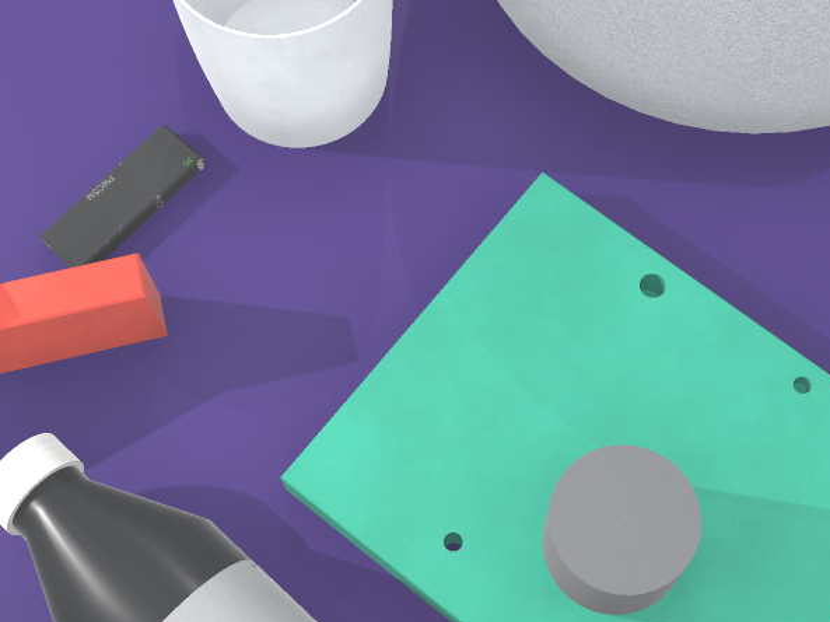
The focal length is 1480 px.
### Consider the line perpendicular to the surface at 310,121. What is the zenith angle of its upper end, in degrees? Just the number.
85

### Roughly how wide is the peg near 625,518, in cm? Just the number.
4.4

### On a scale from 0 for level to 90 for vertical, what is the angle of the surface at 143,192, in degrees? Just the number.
0

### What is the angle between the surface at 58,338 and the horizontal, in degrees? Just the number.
90

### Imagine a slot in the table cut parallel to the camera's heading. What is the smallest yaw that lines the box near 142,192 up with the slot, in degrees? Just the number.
48

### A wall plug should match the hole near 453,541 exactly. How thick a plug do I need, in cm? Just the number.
0.6

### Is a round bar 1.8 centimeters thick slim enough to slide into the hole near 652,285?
no

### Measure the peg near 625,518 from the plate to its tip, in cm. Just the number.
3.4

